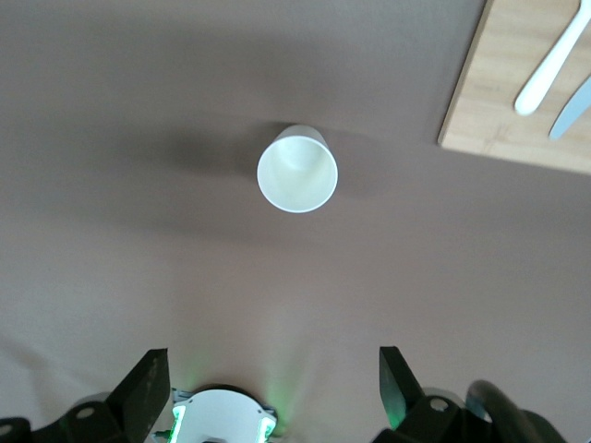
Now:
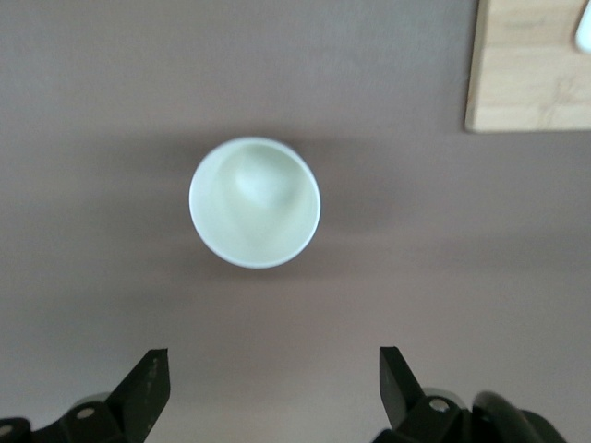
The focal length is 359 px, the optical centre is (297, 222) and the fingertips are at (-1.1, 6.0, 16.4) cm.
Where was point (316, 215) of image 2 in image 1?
[333, 184]
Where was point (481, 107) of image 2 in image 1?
[449, 133]
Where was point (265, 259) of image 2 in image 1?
[296, 208]
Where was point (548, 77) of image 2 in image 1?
[494, 123]
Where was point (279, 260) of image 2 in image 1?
[305, 210]
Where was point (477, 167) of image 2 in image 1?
[439, 169]
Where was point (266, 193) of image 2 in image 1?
[296, 162]
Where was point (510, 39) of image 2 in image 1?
[476, 94]
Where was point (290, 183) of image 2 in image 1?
[314, 157]
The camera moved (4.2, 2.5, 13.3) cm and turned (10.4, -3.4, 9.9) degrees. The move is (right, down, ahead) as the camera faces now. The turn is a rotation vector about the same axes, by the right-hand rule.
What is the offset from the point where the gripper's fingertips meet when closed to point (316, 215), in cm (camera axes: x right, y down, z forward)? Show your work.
Match in image 1: (333, 184)
Lens distortion: small
With the camera's turn undone = (333, 184) rotated by (-10.4, 3.4, -9.9) degrees = (353, 242)
Shift in x = 353 - 316 = 37 px
Pixels from centre = 353 - 297 = 56 px
Depth = (focal length * move right - pixels from centre * move ahead) / shift = (359 * 4.2 - 56 * 13.3) / 37 = (1507.8 - 744.8) / 37 = 763 / 37 = 20.6 cm
Right of the camera = (x - centre x) * depth / focal length = (316 - 297) * 20.6 / 359 = 1.1 cm
Down from the camera = (y - centre y) * depth / focal length = (215 - 222) * 20.6 / 359 = -0.4 cm
Offset = (right, down, depth) - fingertips = (1.1, -0.4, 20.6) - (-1.1, 6.0, 16.4) = (2.2, -6.4, 4.2) cm
Between the fingers? no
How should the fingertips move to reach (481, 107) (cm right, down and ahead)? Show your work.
Match in image 1: (449, 133)
Lens distortion: small
With the camera's turn undone = (449, 133) rotated by (-10.4, 3.4, -9.9) degrees = (457, 172)
Shift in y = 172 - 107 = 65 px
Pixels from centre = 172 - 222 = -50 px
Depth = (focal length * move down - pixels from centre * move ahead) / shift = (359 * 2.5 - (-50) * 13.3) / 65 = (897.5 - (-665)) / 65 = 1562.5 / 65 = 24.0 cm
Right of the camera ≈ 12.5 cm
Down from the camera ≈ -7.8 cm
Offset = (right, down, depth) - fingertips = (12.5, -7.8, 24.0) - (-1.1, 6.0, 16.4) = (13.6, -13.8, 7.6) cm
Between the fingers? no
